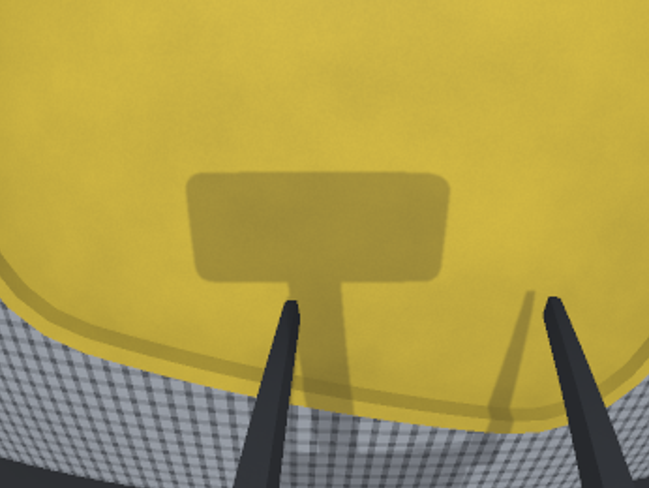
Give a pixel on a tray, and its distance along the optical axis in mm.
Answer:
[376,79], 119 mm

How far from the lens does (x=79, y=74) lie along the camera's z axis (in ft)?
0.388

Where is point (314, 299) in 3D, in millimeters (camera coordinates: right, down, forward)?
(-3, 17, 152)

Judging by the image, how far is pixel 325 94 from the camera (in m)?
0.121

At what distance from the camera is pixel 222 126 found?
0.413ft

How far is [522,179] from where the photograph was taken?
5.17 inches

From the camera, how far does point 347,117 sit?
0.124 m

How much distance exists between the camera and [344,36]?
11.4 centimetres

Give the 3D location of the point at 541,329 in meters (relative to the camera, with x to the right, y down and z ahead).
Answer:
(0.075, 0.030, 0.158)

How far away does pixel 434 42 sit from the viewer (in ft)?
0.374

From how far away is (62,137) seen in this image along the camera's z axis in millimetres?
127
